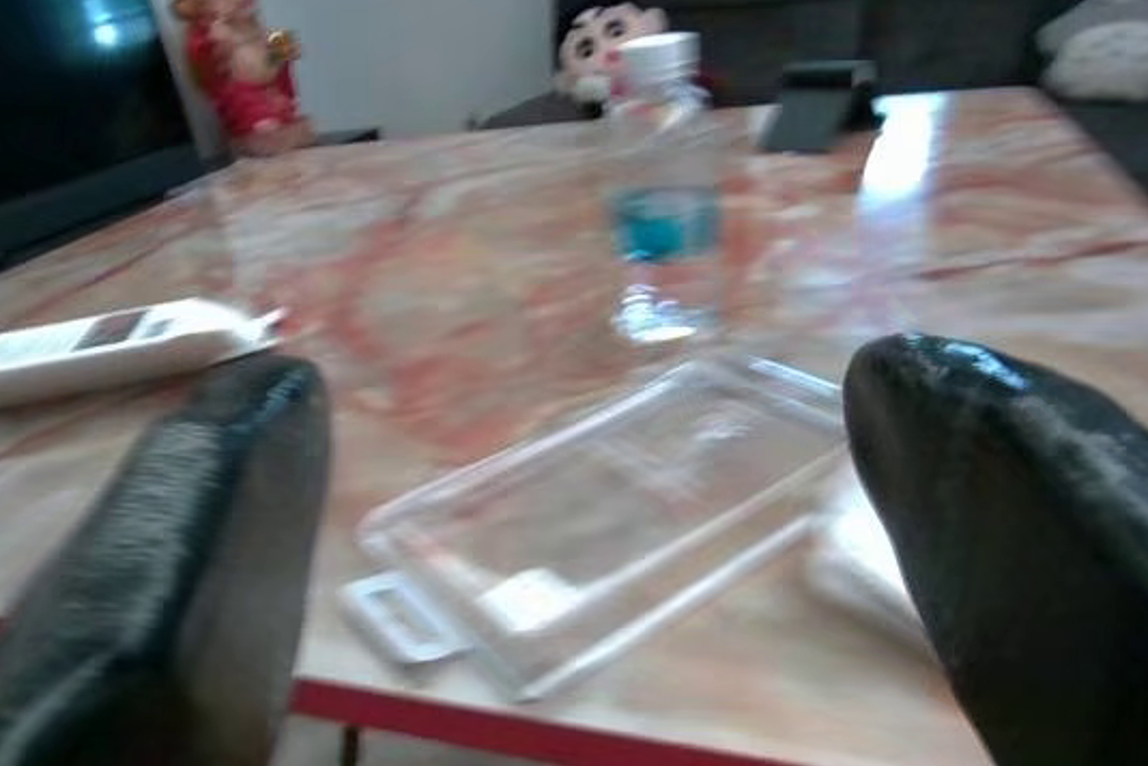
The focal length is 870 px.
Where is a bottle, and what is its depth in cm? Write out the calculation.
Pixel: (667, 224)
Edge pixels: (658, 35), (669, 338)
Apparent span = √((669 − 658)² + (338 − 35)²) = 303 px
Actual span ≈ 13.4 cm
Distance = focal length × actual span ÷ apparent span = 870 × 13.4 ÷ 303 = 38.5 cm
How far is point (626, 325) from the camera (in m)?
0.43
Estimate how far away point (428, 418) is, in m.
0.39
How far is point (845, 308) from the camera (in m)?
0.43
